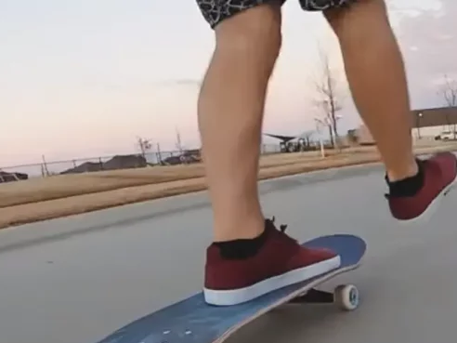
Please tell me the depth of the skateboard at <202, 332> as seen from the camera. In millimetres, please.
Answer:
1556 millimetres
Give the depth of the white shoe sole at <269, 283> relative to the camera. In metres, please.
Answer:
1.778 metres
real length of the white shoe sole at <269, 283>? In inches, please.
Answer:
10.3 inches
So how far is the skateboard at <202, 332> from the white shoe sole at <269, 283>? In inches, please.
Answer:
10.2 inches
